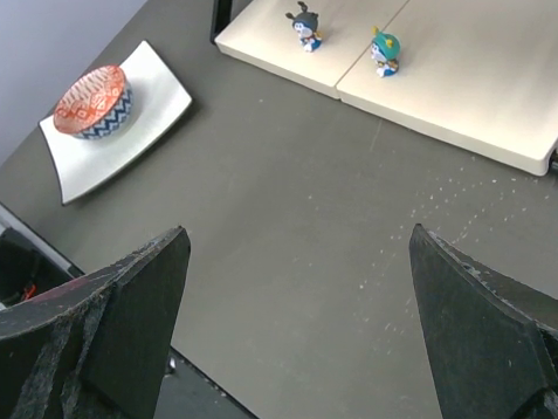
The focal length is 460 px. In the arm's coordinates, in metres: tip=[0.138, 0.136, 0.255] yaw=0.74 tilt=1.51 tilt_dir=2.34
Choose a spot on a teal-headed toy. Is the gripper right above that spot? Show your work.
Teal-headed toy: at (386, 47)
Spot straight below the gripper: (427, 388)
Error right in the image ≈ 0.016 m (measured parallel to the ground, though from here the point appears left of the landing spot)
Error up in the image ≈ 0.294 m
Image right, in the arm's axes = (cos(yaw), sin(yaw)) = (cos(0.74), sin(0.74)) = (0.738, 0.674)
Image up, in the arm's axes = (-sin(yaw), cos(yaw)) = (-0.674, 0.738)
Move = error right * image right + error up * image up = 0.016 * (0.738, 0.674) + 0.294 * (-0.674, 0.738) = (-0.186, 0.228) m
Target = tip + move = (0.138, 0.136) + (-0.186, 0.228) = (-0.048, 0.364) m
Length of the move = sqrt((-0.186)^2 + 0.228^2) = 0.294 m
Lined up (within 0.02 m)? 0.294 >= 0.02, so no
